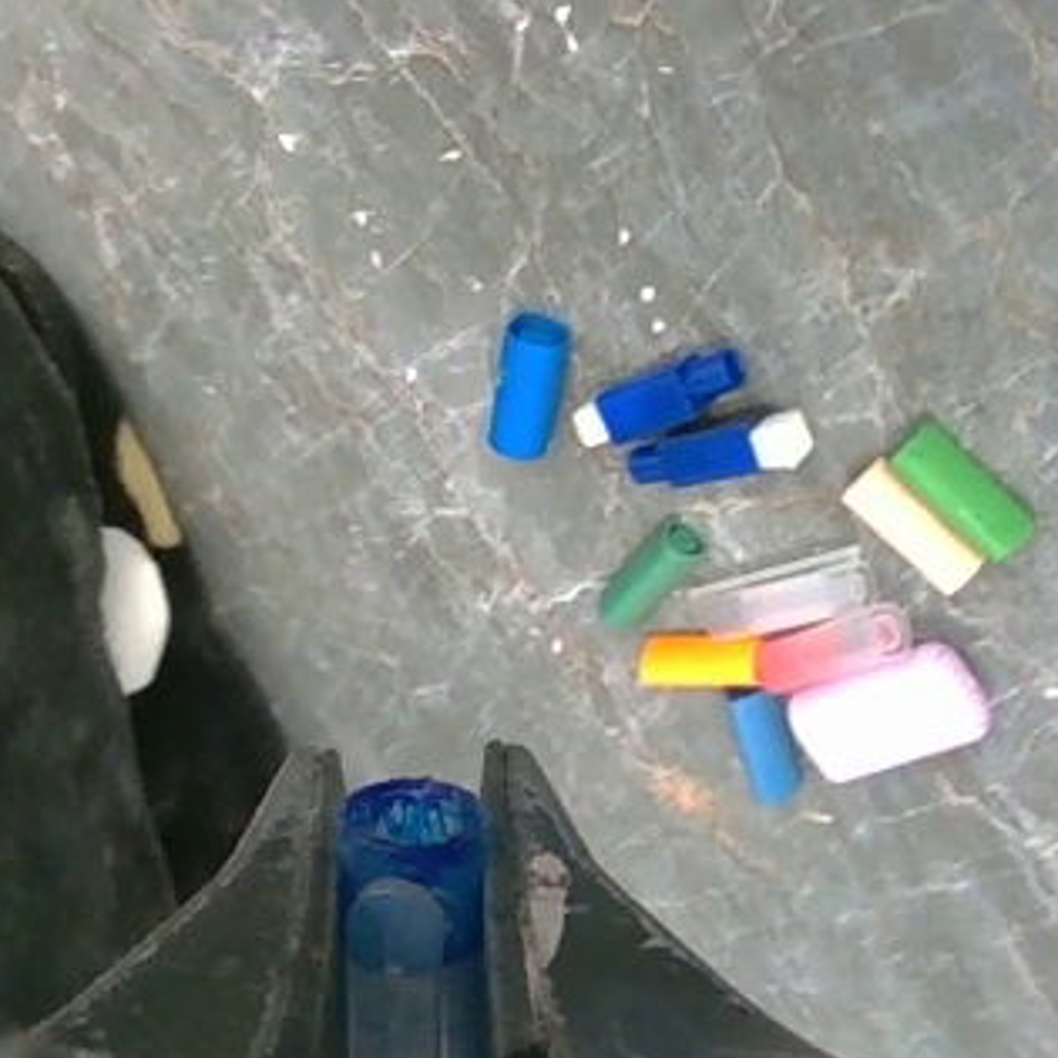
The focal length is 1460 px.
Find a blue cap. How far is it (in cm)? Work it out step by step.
Location: (539, 340)
Endpoints: (518, 461), (543, 312)
Apparent size = sqrt((543 - 518)^2 + (461 - 312)^2) = 151 px
True size: about 3.5 cm
Depth = focal length * true size / apparent size = 1460 * 3.5 / 151 = 33.8 cm
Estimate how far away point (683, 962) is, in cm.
9.1
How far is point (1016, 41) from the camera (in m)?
0.254
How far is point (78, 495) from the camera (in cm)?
38.1
